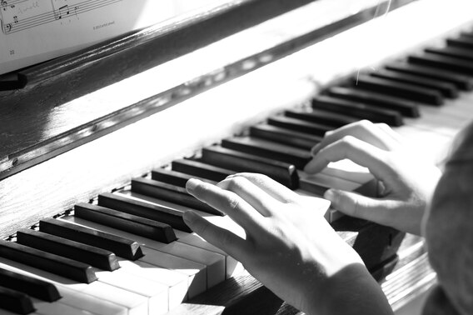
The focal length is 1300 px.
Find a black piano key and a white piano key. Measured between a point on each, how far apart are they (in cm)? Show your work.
Black piano key: at (125, 222), depth ≈ 102.9 cm
White piano key: at (172, 250), depth ≈ 99.4 cm
Difference in the image plane ≈ 4.5 cm
Depth difference = 102.9 - 99.4 = 3.5 cm
Distance = √(difference in the image plane² + depth difference²) = √(4.5² + 3.5²) = 5.7 cm
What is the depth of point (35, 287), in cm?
91.7
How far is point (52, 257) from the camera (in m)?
0.961
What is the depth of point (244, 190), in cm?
99.1
